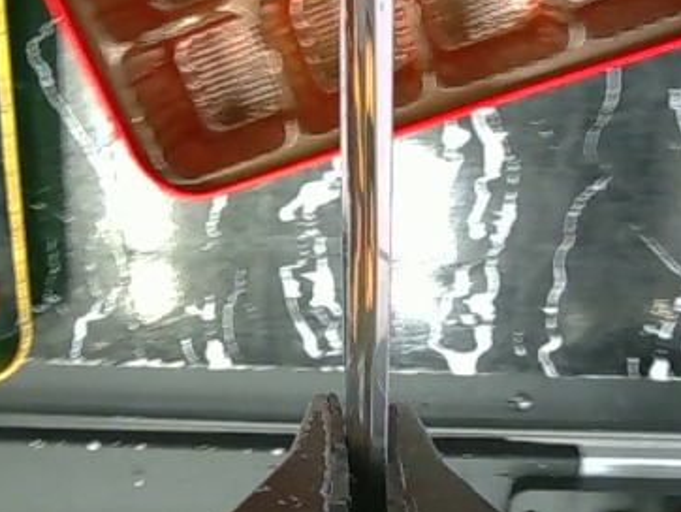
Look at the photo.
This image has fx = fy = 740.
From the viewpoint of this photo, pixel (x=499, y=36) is 25 cm away.
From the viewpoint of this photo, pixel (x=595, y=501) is 32 cm away.
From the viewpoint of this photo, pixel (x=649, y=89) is 26 cm away.
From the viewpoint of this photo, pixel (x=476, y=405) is 34 cm away.
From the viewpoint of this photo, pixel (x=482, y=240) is 29 cm away.
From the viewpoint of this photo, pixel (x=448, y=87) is 24 cm away.
